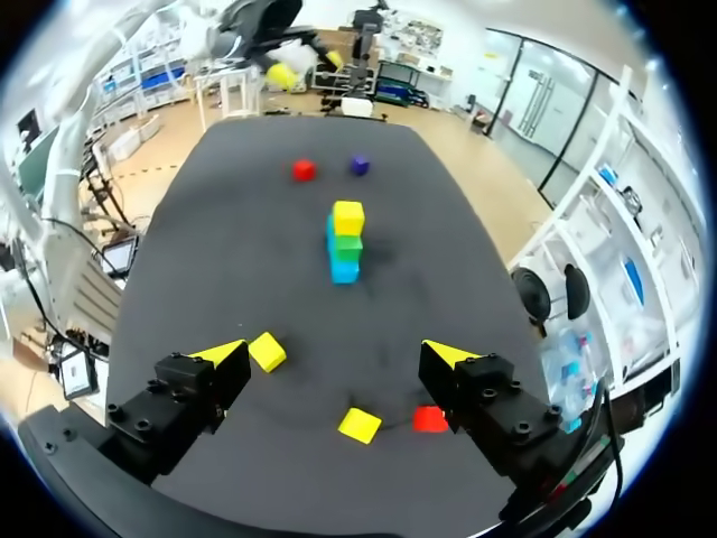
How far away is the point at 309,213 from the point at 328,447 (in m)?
0.34

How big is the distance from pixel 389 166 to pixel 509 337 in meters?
0.44

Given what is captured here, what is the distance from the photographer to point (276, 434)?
0.20 meters

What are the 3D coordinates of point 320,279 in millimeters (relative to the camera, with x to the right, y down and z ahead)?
(-29, 26, 320)

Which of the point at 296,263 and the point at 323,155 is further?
the point at 323,155

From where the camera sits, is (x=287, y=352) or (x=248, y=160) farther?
(x=248, y=160)

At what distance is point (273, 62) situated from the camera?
211 millimetres

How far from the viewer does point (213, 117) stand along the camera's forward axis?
233.2cm

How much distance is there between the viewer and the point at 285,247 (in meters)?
0.34

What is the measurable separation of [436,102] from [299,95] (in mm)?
2381

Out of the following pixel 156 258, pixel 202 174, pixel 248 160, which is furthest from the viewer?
pixel 248 160

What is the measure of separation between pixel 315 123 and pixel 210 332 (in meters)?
0.62

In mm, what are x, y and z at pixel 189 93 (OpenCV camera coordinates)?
(-2674, -2939, 2723)

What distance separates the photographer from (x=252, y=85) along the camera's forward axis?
2.08m

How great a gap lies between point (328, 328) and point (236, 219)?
0.769 ft

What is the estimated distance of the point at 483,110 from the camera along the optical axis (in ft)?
9.56

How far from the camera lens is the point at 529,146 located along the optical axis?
7.574ft

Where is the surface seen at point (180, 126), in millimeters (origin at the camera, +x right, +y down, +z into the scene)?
(-2091, -1747, 2172)

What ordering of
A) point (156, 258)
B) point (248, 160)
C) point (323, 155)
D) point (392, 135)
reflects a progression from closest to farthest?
1. point (156, 258)
2. point (248, 160)
3. point (323, 155)
4. point (392, 135)

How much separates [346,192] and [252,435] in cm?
41.7

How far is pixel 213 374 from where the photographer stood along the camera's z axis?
68mm

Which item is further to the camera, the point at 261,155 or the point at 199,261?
the point at 261,155

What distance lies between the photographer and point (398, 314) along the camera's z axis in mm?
305
